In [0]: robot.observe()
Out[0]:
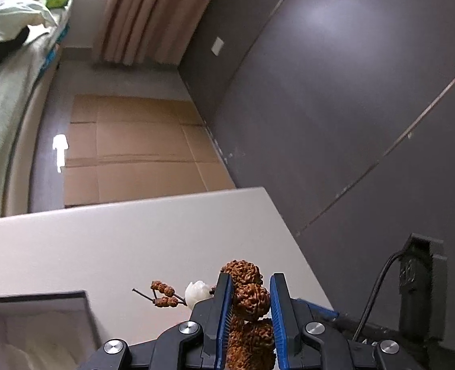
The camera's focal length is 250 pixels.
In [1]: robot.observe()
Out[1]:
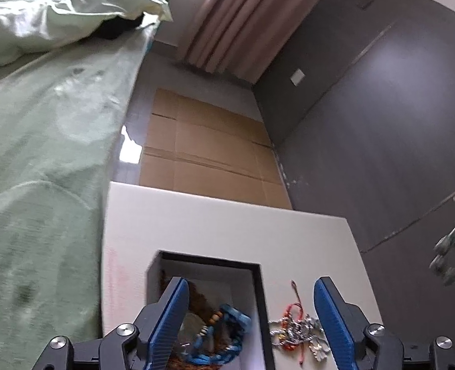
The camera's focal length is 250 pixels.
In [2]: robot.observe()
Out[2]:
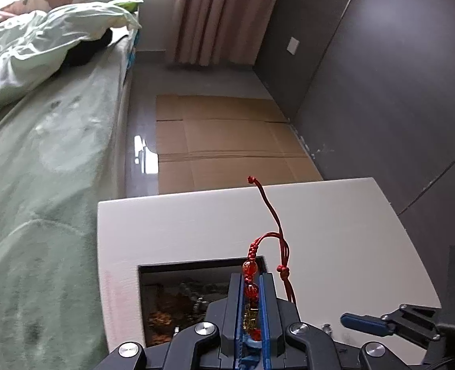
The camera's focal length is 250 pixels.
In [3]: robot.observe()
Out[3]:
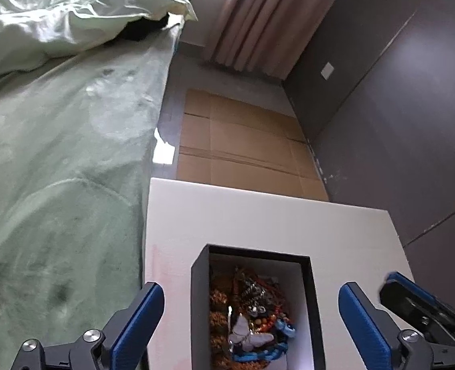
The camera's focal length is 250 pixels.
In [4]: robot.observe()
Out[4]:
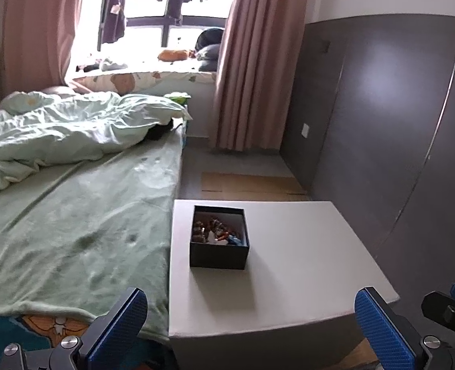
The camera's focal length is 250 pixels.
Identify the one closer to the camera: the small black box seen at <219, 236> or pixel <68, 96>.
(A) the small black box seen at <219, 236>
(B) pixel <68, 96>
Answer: (A)
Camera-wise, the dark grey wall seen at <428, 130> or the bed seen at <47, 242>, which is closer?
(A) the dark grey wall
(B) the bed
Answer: (B)
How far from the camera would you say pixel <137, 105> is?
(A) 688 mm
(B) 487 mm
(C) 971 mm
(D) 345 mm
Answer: (C)
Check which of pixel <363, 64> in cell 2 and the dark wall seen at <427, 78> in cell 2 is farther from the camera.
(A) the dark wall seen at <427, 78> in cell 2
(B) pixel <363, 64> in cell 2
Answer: (B)
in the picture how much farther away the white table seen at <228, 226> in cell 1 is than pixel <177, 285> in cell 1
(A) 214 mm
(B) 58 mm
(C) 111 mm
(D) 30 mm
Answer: (A)
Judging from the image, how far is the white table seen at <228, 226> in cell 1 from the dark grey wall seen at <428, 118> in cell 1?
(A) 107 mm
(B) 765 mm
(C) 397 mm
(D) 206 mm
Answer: (B)
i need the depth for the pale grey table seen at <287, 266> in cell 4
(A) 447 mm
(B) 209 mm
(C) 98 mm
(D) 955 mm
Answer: (A)
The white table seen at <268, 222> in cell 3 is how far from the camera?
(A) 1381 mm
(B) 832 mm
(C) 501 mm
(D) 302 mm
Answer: (D)
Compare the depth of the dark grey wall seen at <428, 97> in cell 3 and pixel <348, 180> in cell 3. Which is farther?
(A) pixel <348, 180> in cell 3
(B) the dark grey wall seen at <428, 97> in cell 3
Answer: (A)
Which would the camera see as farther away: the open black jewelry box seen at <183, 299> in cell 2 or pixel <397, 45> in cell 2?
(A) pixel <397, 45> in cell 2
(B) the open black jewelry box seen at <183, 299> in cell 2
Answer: (A)
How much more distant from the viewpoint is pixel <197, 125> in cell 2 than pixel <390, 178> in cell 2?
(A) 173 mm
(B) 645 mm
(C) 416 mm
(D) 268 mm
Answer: (C)
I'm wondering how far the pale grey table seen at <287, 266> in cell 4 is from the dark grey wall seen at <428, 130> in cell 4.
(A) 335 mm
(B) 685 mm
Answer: (B)
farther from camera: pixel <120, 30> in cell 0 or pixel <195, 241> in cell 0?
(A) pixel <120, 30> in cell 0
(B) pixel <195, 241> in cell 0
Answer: (A)
